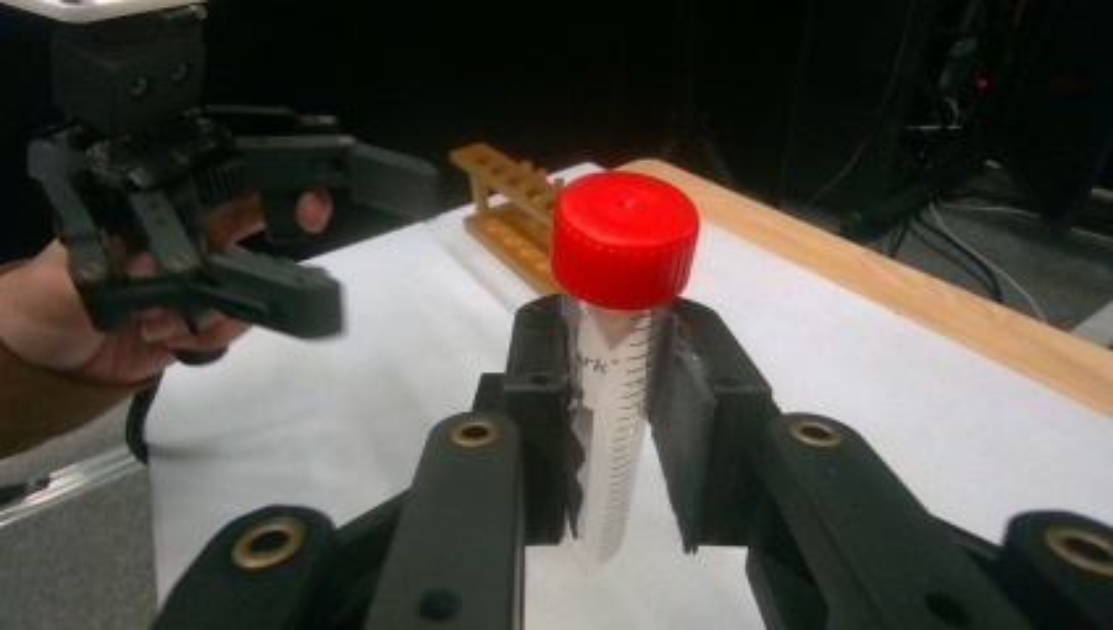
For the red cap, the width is 1.9 cm.
